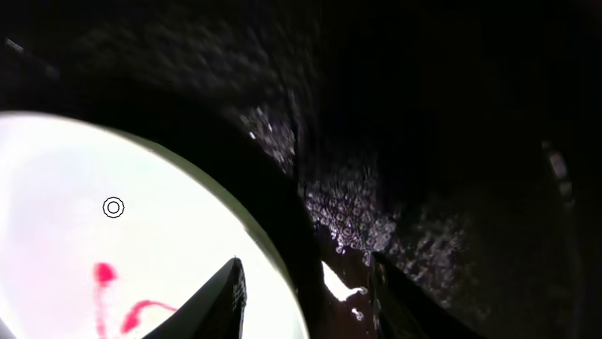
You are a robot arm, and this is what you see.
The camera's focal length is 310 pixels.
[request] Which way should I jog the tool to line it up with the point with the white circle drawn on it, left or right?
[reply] left
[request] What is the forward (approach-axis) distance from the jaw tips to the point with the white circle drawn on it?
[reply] 3.9 centimeters
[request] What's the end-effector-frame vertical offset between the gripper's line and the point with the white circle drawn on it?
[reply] 0.2 centimeters up
